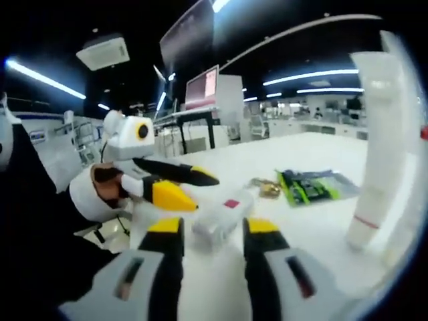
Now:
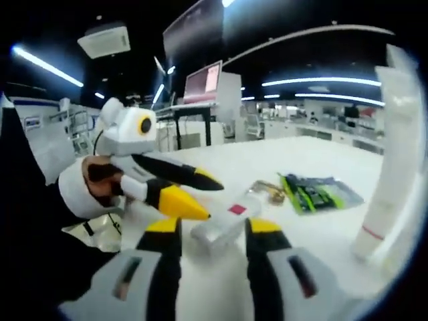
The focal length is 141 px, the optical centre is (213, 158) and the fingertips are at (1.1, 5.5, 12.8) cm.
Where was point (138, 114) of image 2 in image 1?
[135, 122]
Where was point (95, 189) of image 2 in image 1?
[103, 193]
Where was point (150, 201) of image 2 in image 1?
[147, 196]
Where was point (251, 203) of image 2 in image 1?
[245, 197]
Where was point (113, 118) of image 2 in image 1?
[114, 127]
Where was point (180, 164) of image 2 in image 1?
[178, 164]
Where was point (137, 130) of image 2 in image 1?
[135, 136]
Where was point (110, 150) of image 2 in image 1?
[114, 156]
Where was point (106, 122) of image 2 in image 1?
[109, 131]
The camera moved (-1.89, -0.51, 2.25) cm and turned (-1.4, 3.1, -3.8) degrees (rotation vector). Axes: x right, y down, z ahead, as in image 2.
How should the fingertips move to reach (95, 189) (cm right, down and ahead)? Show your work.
Same point in image 1: (103, 193)
Lens distortion: too large to triangulate
Depth ≈ 14.7 cm
Right of the camera ≈ -17.2 cm
Down from the camera ≈ 4.5 cm
Offset = (right, down, depth) - fingertips = (-17.2, 4.5, 14.7) - (1.1, 5.5, 12.8) = (-18.3, -1.0, 1.9) cm
Between the fingers? no
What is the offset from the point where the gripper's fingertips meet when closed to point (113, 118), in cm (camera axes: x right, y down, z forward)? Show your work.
Same point in image 1: (114, 127)
Lens distortion: too large to triangulate
Depth ≈ 15.4 cm
Right of the camera ≈ -14.0 cm
Down from the camera ≈ -5.6 cm
Offset = (right, down, depth) - fingertips = (-14.0, -5.6, 15.4) - (1.1, 5.5, 12.8) = (-15.1, -11.1, 2.6) cm
Between the fingers? no
